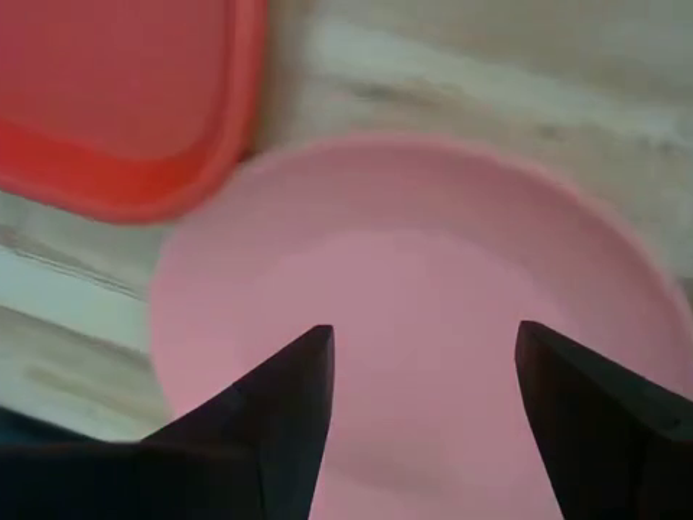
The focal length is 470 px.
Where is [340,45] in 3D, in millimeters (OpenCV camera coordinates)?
(-2, -74, 162)

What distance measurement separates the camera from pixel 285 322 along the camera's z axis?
0.225m

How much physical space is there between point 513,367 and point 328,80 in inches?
5.53

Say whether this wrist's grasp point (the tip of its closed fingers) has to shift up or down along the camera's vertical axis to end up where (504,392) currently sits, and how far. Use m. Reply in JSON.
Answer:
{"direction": "down", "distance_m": 0.041}

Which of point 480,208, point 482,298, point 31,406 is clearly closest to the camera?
point 480,208

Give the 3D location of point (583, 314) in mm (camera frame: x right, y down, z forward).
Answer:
(91, 21, 172)

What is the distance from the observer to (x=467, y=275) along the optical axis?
0.185 m

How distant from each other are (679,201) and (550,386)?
0.114 metres

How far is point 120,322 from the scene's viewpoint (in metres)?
0.264

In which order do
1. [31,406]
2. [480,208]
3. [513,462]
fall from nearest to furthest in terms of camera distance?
[480,208]
[513,462]
[31,406]

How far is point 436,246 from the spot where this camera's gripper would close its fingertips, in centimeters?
8.0

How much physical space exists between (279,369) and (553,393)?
0.049 m

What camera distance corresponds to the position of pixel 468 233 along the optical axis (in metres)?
0.175

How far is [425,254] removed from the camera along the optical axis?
0.186m

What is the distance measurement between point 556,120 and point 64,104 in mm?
196

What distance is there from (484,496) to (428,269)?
5.39 inches

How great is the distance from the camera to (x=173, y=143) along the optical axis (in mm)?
197

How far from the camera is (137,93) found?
0.626 feet

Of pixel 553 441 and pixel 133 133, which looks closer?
pixel 553 441

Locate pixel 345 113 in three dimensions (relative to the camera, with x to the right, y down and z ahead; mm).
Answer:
(0, -54, 173)

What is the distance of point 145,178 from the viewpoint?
0.197m

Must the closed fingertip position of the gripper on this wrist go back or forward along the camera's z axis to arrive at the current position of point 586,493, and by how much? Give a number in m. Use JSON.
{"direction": "back", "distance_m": 0.036}

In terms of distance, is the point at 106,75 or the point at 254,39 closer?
the point at 254,39

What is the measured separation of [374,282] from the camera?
200 millimetres

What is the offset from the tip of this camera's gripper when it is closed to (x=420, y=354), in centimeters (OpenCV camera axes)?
(1.6, 2.4, 10.4)

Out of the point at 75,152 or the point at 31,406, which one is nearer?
the point at 75,152

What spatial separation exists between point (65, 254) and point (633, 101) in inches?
10.38
